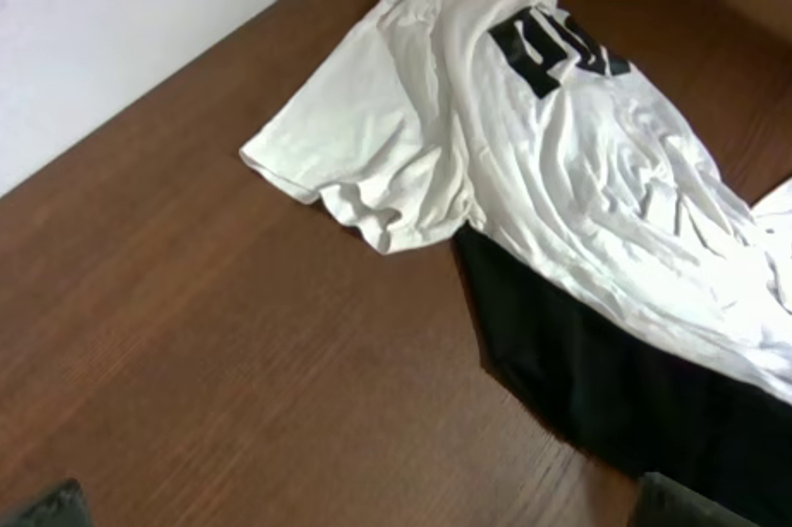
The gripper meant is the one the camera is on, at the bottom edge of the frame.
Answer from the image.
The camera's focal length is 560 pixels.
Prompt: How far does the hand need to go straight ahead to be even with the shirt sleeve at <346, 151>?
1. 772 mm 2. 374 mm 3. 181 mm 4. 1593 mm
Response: 2

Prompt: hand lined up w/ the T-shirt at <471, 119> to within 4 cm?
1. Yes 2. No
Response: 2

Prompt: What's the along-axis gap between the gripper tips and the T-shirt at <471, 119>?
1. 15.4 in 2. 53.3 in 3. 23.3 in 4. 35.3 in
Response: 1

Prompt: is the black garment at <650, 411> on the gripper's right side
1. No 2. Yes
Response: 2

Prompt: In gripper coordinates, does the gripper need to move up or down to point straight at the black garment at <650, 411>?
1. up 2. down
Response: 2

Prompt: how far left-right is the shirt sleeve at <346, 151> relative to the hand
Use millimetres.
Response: left 15 mm

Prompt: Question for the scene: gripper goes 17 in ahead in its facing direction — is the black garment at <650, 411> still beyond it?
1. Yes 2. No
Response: 2

